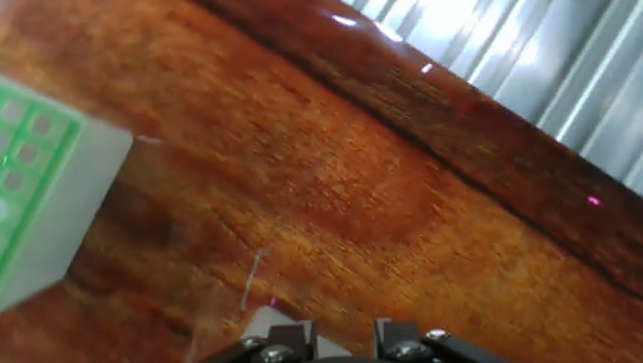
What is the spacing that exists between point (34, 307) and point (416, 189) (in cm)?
29.0

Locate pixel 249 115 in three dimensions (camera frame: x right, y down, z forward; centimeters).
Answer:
(-5.4, -5.0, 51.5)

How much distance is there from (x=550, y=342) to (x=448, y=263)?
0.318 feet

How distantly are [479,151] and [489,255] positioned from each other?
79mm

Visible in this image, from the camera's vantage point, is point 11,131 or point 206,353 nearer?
point 11,131

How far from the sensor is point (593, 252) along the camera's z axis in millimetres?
519

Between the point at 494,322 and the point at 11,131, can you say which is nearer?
the point at 11,131

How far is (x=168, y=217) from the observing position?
20.26 inches

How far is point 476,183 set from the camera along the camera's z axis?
51.7 centimetres

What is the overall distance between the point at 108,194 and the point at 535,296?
1.070 feet

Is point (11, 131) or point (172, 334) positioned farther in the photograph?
point (172, 334)

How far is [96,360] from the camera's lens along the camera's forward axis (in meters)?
0.514

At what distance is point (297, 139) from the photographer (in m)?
0.515

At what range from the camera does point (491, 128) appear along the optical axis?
1.696 feet

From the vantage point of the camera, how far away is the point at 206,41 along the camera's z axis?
1.687 feet

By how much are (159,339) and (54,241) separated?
0.383ft

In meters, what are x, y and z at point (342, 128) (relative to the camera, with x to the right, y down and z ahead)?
(0.015, -0.040, 0.516)

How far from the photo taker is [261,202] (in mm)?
515

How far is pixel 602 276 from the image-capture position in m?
0.519

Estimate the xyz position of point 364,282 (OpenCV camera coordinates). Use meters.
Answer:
(0.033, 0.075, 0.516)

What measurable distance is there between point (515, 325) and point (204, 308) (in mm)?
231
